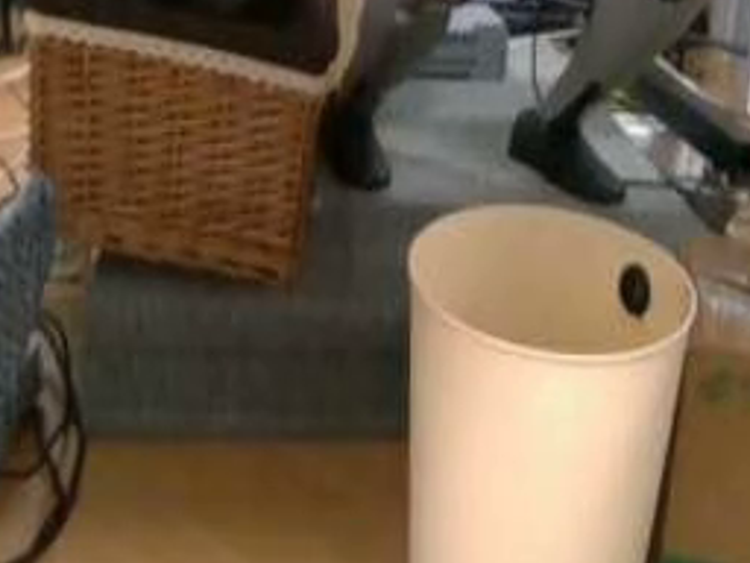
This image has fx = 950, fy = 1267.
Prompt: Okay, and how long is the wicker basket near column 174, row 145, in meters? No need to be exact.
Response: 0.29 meters.

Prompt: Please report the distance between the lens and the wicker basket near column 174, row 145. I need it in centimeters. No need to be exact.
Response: 98 centimeters.

